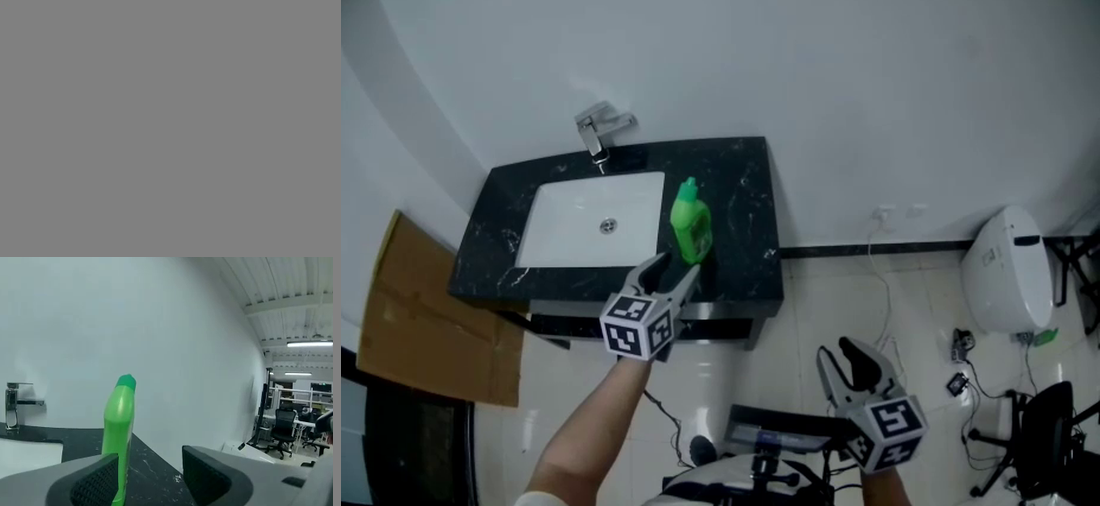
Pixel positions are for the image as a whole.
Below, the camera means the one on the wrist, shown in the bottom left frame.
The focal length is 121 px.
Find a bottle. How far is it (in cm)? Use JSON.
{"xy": [118, 427], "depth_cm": 14.8}
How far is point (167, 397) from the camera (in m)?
0.748
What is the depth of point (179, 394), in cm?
80.7
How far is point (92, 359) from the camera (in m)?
0.489
